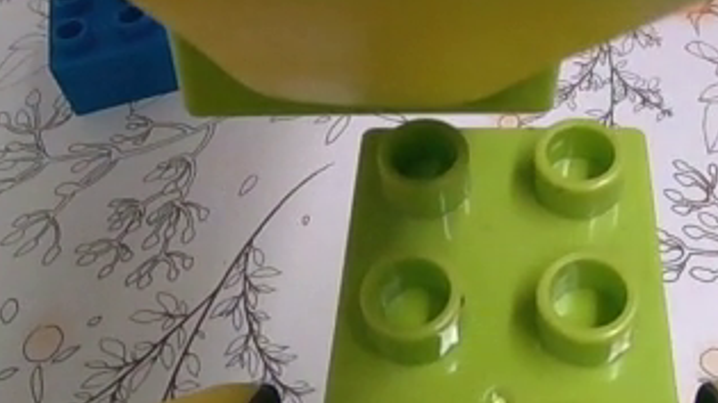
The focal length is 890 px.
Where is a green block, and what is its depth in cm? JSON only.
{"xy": [500, 388], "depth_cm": 7.7}
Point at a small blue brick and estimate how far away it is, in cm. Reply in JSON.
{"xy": [110, 58], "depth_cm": 23.5}
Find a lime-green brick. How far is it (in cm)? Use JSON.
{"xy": [213, 92], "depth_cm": 7.5}
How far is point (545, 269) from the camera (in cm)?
8.1
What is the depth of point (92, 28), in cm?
24.0
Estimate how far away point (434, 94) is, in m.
0.063
